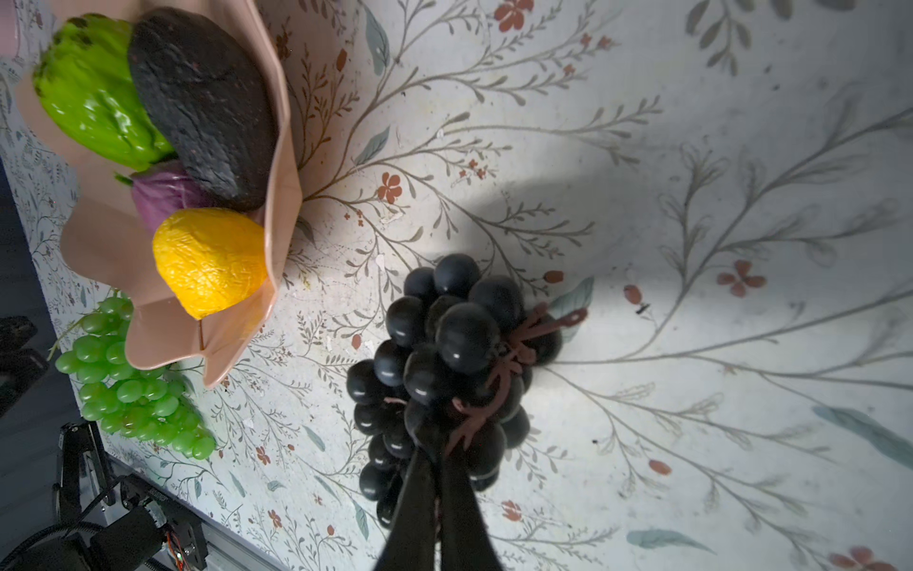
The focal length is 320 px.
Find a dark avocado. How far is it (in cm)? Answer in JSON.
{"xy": [201, 88], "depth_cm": 15.1}
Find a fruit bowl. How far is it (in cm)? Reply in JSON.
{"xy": [106, 241], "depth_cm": 23.2}
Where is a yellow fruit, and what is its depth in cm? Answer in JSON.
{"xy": [207, 242], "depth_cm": 15.6}
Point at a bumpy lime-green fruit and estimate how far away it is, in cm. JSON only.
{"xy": [81, 78], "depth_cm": 15.9}
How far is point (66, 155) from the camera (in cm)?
21.8
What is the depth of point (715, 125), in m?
0.108
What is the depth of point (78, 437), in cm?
50.6
